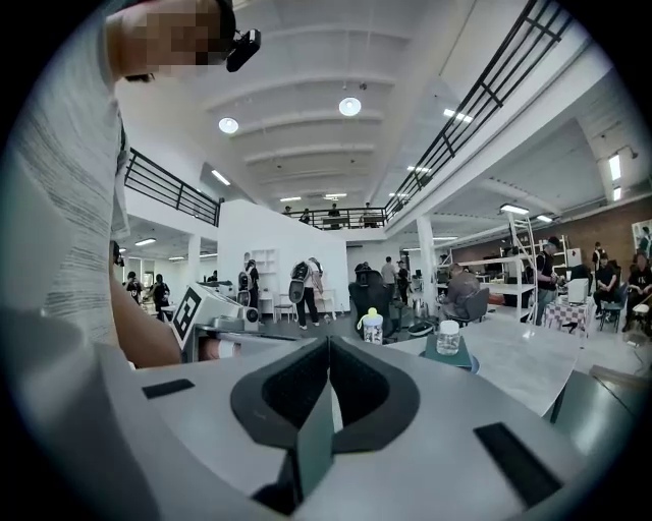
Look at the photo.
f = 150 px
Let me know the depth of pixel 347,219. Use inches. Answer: approx. 229.5in
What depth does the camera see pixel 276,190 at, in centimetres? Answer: approx. 796.3cm
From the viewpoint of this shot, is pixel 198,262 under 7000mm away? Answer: yes
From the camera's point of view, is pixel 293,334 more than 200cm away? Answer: yes
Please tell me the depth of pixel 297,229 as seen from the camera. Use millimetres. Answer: approx. 4233mm
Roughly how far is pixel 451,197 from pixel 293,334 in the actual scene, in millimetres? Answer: approx. 4050mm
